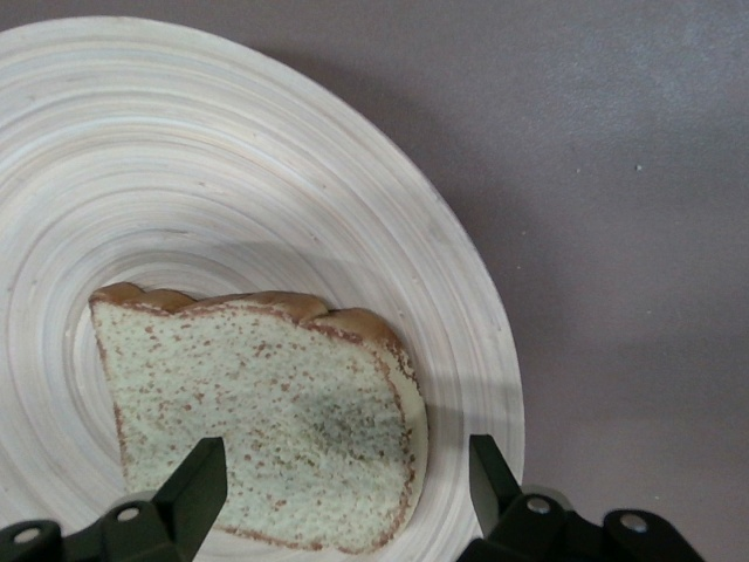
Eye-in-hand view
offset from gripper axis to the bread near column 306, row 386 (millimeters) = 16 left, 21 up
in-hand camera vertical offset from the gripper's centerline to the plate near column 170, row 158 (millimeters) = 104 up
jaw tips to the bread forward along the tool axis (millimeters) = 6
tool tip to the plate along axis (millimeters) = 12
